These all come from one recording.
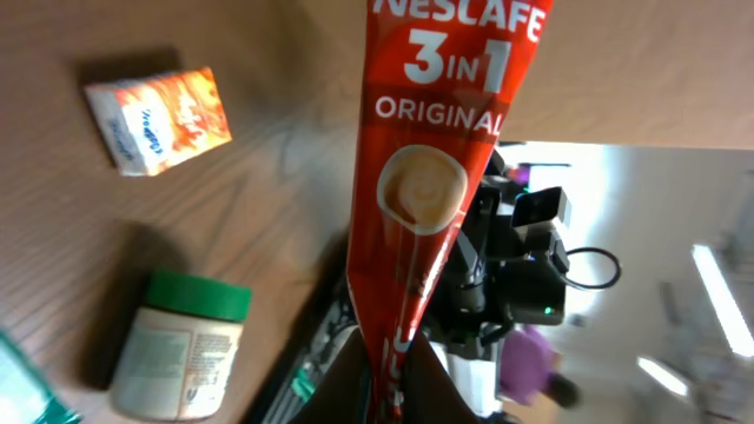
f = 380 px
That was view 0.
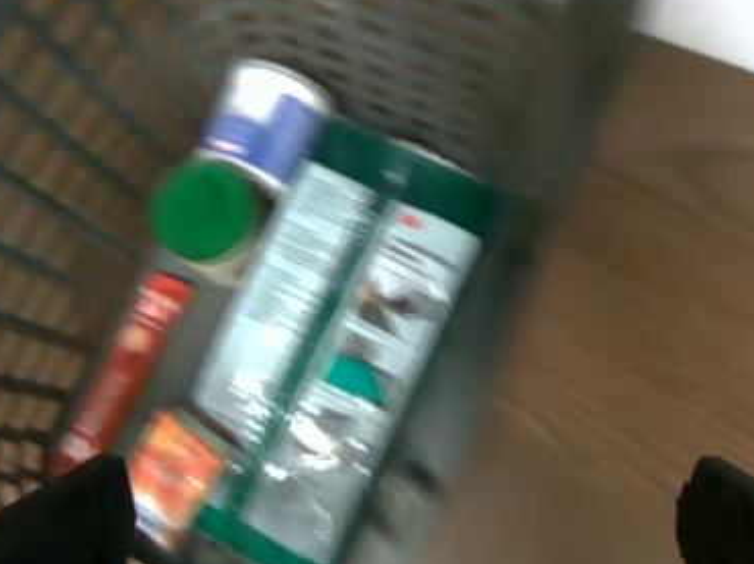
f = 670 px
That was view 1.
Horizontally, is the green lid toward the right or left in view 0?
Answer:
Left.
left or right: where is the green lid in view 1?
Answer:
Left.
